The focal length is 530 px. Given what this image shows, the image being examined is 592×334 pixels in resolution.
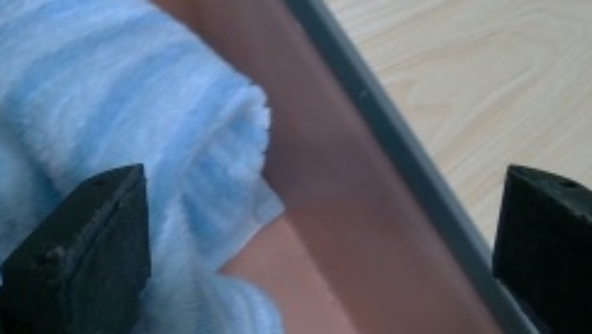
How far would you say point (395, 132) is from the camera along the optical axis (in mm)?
157

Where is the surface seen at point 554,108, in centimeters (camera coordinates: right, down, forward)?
(15.2, -3.4, 31.6)

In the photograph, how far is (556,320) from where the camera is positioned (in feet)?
0.280

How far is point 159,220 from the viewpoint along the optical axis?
119mm

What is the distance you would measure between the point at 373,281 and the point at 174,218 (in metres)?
0.097

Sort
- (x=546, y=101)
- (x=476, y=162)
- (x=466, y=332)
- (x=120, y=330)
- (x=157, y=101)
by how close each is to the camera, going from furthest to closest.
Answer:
(x=546, y=101) > (x=476, y=162) > (x=466, y=332) > (x=157, y=101) > (x=120, y=330)

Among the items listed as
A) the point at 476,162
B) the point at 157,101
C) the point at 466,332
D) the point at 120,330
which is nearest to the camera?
the point at 120,330

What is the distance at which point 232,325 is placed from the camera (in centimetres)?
13.5

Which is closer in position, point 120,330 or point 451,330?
point 120,330

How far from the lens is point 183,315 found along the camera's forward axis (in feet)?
0.395

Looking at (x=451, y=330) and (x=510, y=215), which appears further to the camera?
(x=451, y=330)

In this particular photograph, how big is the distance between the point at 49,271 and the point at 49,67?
90 mm

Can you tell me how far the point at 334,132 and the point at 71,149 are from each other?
8.5cm

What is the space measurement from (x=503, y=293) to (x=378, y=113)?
0.062 metres

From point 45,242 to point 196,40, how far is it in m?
0.105

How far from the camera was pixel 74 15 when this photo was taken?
150 millimetres

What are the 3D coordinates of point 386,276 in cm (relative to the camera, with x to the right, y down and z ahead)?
(3.2, 3.9, 19.0)

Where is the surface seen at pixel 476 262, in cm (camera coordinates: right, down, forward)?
(5.2, 2.7, 15.4)

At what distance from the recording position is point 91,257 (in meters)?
0.073

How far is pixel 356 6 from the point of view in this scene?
0.952 ft

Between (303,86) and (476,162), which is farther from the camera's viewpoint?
(476,162)

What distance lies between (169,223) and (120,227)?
0.036 metres

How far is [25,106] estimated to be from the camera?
13.1 cm
